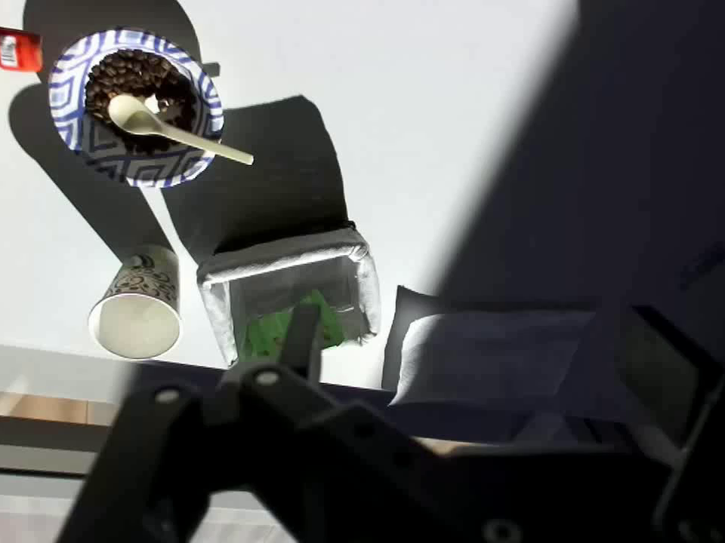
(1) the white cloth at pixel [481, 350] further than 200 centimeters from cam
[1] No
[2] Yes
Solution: [1]
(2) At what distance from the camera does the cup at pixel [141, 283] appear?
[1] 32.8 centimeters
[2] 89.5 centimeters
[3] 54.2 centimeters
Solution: [3]
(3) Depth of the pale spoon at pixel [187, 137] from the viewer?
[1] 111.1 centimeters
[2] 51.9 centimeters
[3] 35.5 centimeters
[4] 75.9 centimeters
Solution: [2]
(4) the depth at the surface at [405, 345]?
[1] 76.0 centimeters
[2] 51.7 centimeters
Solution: [1]
